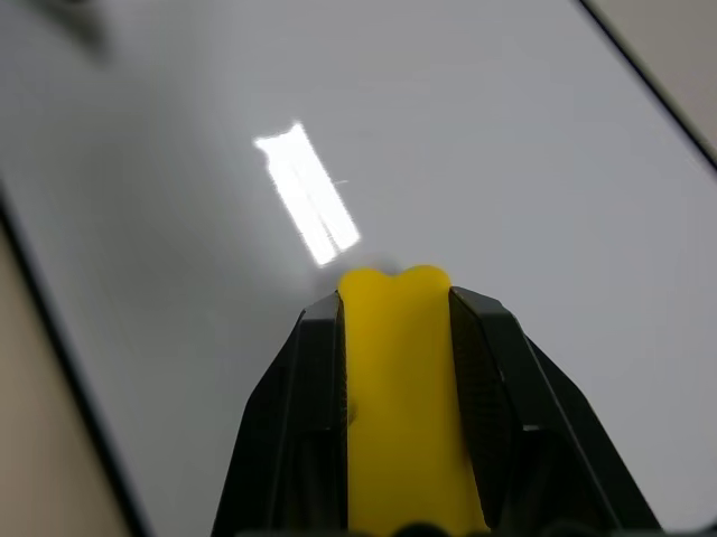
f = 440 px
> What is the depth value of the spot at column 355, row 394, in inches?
The spot at column 355, row 394 sits about 3.3 inches away.
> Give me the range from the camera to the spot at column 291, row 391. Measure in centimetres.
6.5 centimetres.
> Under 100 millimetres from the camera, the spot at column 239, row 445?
Yes
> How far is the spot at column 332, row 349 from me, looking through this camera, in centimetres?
About 7.2 centimetres from the camera.
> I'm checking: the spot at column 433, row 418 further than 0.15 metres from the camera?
No
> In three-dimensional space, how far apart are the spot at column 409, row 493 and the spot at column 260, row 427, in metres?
Around 0.033 metres, point to point.
